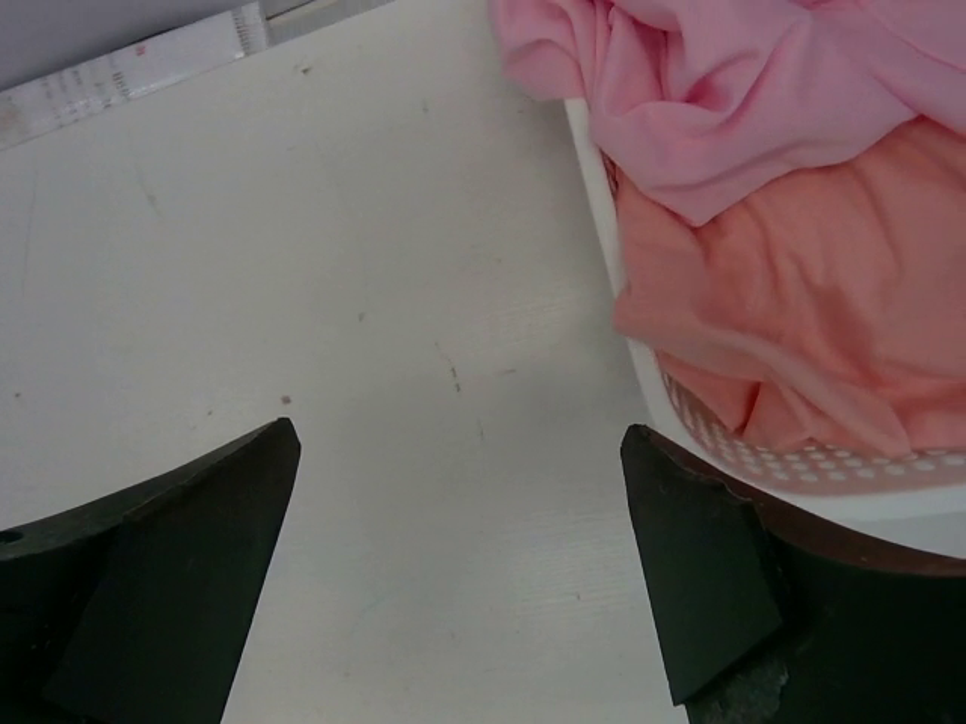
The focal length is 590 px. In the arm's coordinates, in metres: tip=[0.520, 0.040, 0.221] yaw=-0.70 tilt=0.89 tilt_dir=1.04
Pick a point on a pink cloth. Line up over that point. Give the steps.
Pink cloth: at (716, 97)
Going straight down, the gripper lands at: (543, 394)
Error right in the image ≈ 0.075 m
Error up in the image ≈ 0.117 m
Image right, in the arm's axes = (cos(yaw), sin(yaw)) = (cos(-0.70), sin(-0.70)) = (0.765, -0.644)
Image up, in the arm's axes = (-sin(yaw), cos(yaw)) = (0.644, 0.765)
Move = error right · image right + error up · image up = 0.075 · (0.765, -0.644) + 0.117 · (0.644, 0.765) = (0.133, 0.041) m
New position = tip + move = (0.520, 0.040) + (0.133, 0.041) = (0.653, 0.081) m
Distance to move = √(0.133² + 0.041²) = 0.139 m
Lined up to begin with (within 0.02 m)? 0.139 ≥ 0.02, so no
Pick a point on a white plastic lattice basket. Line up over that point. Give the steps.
White plastic lattice basket: at (836, 483)
Going straight down, the gripper lands at: (543, 394)
Error right in the image ≈ 0.133 m
Error up in the image ≈ -0.032 m
Image right, in the arm's axes = (cos(yaw), sin(yaw)) = (cos(-0.70), sin(-0.70)) = (0.765, -0.644)
Image up, in the arm's axes = (-sin(yaw), cos(yaw)) = (0.644, 0.765)
Move = error right · image right + error up · image up = 0.133 · (0.765, -0.644) + (-0.032) · (0.644, 0.765) = (0.081, -0.110) m
New position = tip + move = (0.520, 0.040) + (0.081, -0.110) = (0.601, -0.070) m
Distance to move = √(0.081² + (-0.110)²) = 0.137 m
Lined up to begin with (within 0.02 m)? 0.137 ≥ 0.02, so no
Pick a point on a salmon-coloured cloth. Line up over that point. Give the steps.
Salmon-coloured cloth: at (806, 312)
Going straight down, the gripper lands at: (543, 394)
Error right in the image ≈ 0.119 m
Error up in the image ≈ 0.040 m
Image right, in the arm's axes = (cos(yaw), sin(yaw)) = (cos(-0.70), sin(-0.70)) = (0.765, -0.644)
Image up, in the arm's axes = (-sin(yaw), cos(yaw)) = (0.644, 0.765)
Move = error right · image right + error up · image up = 0.119 · (0.765, -0.644) + 0.040 · (0.644, 0.765) = (0.117, -0.046) m
New position = tip + move = (0.520, 0.040) + (0.117, -0.046) = (0.637, -0.006) m
Distance to move = √(0.117² + (-0.046)²) = 0.126 m
Lined up to begin with (within 0.02 m)? 0.126 ≥ 0.02, so no
